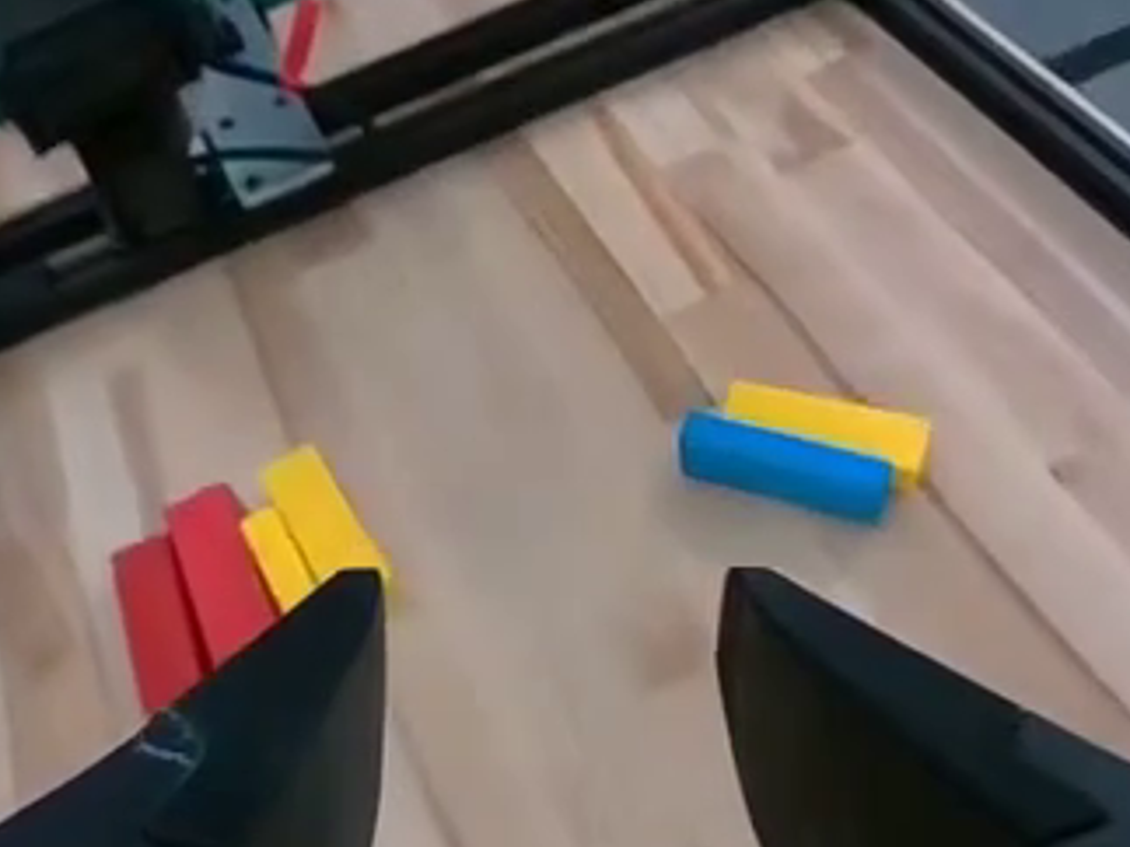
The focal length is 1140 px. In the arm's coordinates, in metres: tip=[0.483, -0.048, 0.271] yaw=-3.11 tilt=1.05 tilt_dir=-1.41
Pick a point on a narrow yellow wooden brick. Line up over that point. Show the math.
Narrow yellow wooden brick: at (271, 540)
Going straight down, the gripper lands: below the image
Offset right in the image ≈ -0.144 m
Offset up in the image ≈ 0.185 m
Image right, in the arm's axes = (cos(yaw), sin(yaw)) = (cos(-3.11), sin(-3.11)) = (-1.000, -0.032)
Image up, in the arm's axes = (-sin(yaw), cos(yaw)) = (0.032, -1.000)
Move = offset right × image right + offset up × image up = -0.144 × (-1.000, -0.032) + 0.185 × (0.032, -1.000) = (0.150, -0.180) m
Goal = tip + move = (0.483, -0.048) + (0.150, -0.180) = (0.633, -0.228) m
Distance to move = √(0.150² + (-0.180)²) = 0.234 m
Lined up to begin with (within 0.02 m)? 0.234 ≥ 0.02, so no
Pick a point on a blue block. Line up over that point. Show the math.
Blue block: at (760, 460)
Going straight down, the gripper lands: below the image
Offset right in the image ≈ 0.041 m
Offset up in the image ≈ 0.197 m
Image right, in the arm's axes = (cos(yaw), sin(yaw)) = (cos(-3.11), sin(-3.11)) = (-1.000, -0.032)
Image up, in the arm's axes = (-sin(yaw), cos(yaw)) = (0.032, -1.000)
Move = offset right × image right + offset up × image up = 0.041 × (-1.000, -0.032) + 0.197 × (0.032, -1.000) = (-0.035, -0.198) m
Goal = tip + move = (0.483, -0.048) + (-0.035, -0.198) = (0.448, -0.246) m
Distance to move = √((-0.035)² + (-0.198)²) = 0.201 m
Lined up to begin with (within 0.02 m)? 0.201 ≥ 0.02, so no
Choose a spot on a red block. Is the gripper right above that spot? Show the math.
Red block: at (232, 600)
Going straight down, the gripper lands: below the image
Offset right in the image ≈ -0.161 m
Offset up in the image ≈ 0.165 m
Image right, in the arm's axes = (cos(yaw), sin(yaw)) = (cos(-3.11), sin(-3.11)) = (-1.000, -0.032)
Image up, in the arm's axes = (-sin(yaw), cos(yaw)) = (0.032, -1.000)
Move = offset right × image right + offset up × image up = -0.161 × (-1.000, -0.032) + 0.165 × (0.032, -1.000) = (0.166, -0.160) m
Goal = tip + move = (0.483, -0.048) + (0.166, -0.160) = (0.649, -0.208) m
Distance to move = √(0.166² + (-0.160)²) = 0.231 m
Lined up (within 0.02 m)? 0.231 ≥ 0.02, so no
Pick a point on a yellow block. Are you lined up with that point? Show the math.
Yellow block: at (869, 428)
Going straight down, the gripper lands: below the image
Offset right in the image ≈ 0.082 m
Offset up in the image ≈ 0.207 m
Image right, in the arm's axes = (cos(yaw), sin(yaw)) = (cos(-3.11), sin(-3.11)) = (-1.000, -0.032)
Image up, in the arm's axes = (-sin(yaw), cos(yaw)) = (0.032, -1.000)
Move = offset right × image right + offset up × image up = 0.082 × (-1.000, -0.032) + 0.207 × (0.032, -1.000) = (-0.075, -0.210) m
Goal = tip + move = (0.483, -0.048) + (-0.075, -0.210) = (0.408, -0.258) m
Distance to move = √((-0.075)² + (-0.210)²) = 0.223 m
Lined up (within 0.02 m)? 0.223 ≥ 0.02, so no
